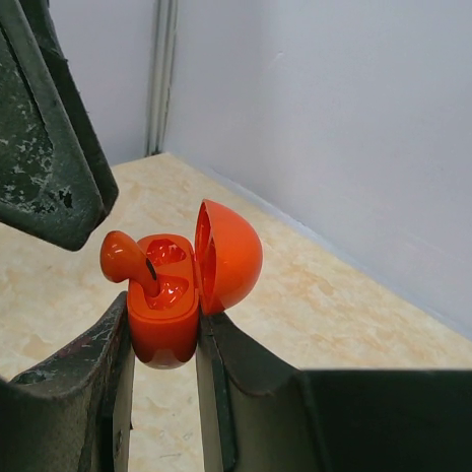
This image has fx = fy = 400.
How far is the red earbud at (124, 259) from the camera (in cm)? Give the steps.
True size ≈ 1.7 cm
Edge pixels: (101, 250), (155, 271)
Size in pixels = √((155 − 101)² + (271 − 250)²) = 58 px
Depth = focal length × true size / size in pixels = 400 × 1.7 / 58 = 11.7 cm
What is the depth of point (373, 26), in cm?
51.4
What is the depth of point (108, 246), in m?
0.112
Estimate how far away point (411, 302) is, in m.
0.575
